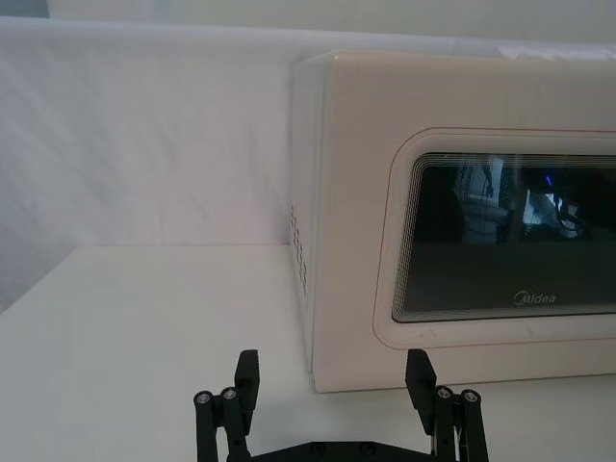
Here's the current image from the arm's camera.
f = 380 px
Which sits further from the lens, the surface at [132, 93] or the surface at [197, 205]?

the surface at [197, 205]

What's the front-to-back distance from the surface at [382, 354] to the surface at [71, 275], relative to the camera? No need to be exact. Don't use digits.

eighteen centimetres

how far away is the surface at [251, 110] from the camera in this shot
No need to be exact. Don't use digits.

fifty centimetres

